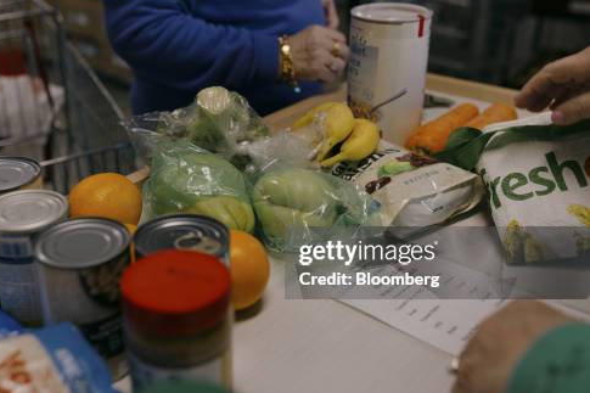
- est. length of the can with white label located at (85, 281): 5 in
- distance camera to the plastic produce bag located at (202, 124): 42 in
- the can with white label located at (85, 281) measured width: 3 in
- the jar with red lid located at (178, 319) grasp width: 3 in
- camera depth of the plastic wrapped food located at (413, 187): 39 in
